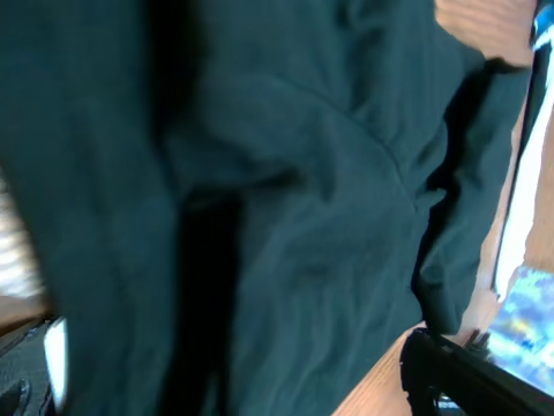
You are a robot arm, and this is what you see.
Please find the distance between the dark fabric @ (251,145) and the gripper's fingertips.

~2.3 inches

